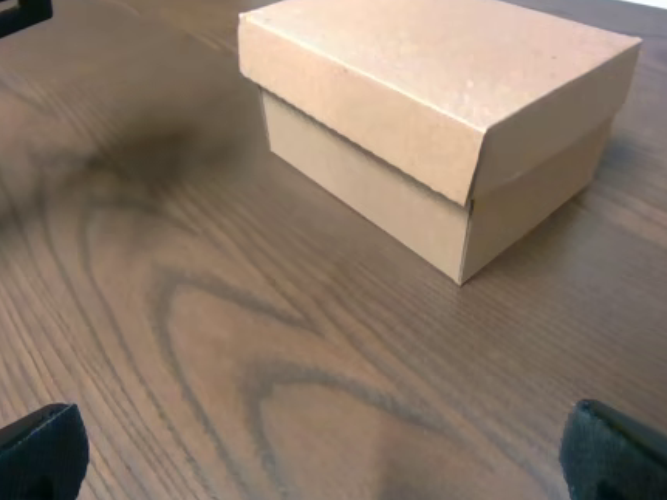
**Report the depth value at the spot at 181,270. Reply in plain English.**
31.4 centimeters from the camera.

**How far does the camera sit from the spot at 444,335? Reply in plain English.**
Looks like 26.7 centimeters.

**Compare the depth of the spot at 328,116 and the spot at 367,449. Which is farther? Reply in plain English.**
Farther: the spot at 328,116

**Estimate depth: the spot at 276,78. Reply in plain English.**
That's 31.6 centimeters.

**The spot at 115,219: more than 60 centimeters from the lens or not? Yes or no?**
no

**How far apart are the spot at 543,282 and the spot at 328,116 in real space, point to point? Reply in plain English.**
Close to 15.6 centimeters.

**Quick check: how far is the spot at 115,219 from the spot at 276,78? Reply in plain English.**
Around 15.2 centimeters, point to point.

